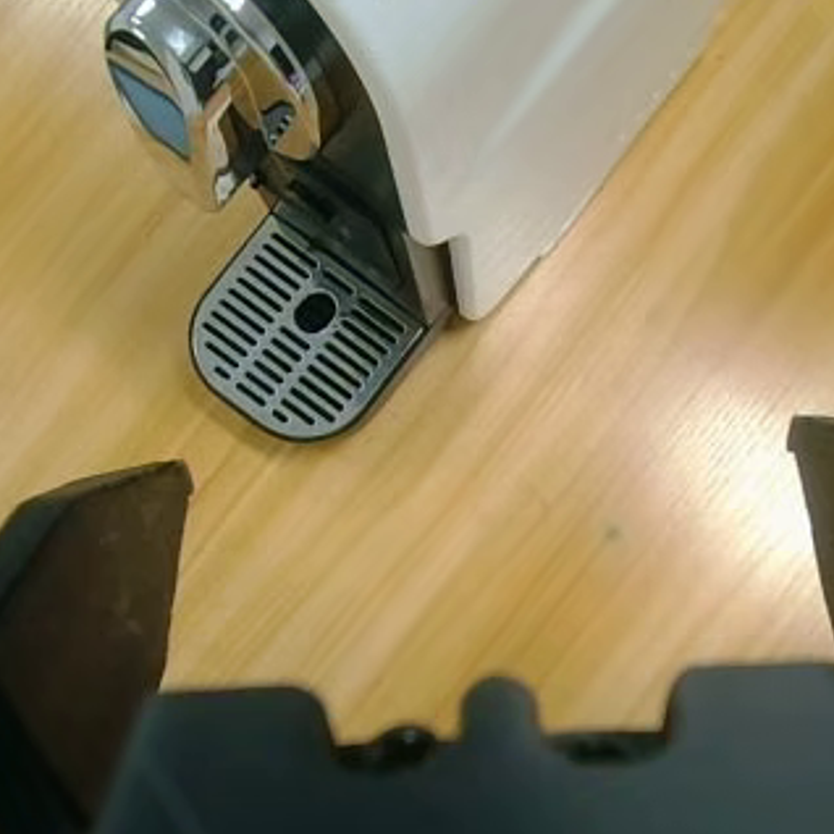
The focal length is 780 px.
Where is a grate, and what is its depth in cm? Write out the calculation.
Pixel: (300, 347)
Edges: (216, 281), (373, 399)
Span in pixels = √((373 − 216)² + (399 − 281)²) = 196 px
Physical span ≈ 8.3 cm
Distance = focal length × physical span ÷ span in pixels = 780 × 8.3 ÷ 196 = 33.0 cm
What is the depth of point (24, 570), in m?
0.083
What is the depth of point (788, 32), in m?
0.364
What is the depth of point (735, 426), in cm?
34.7
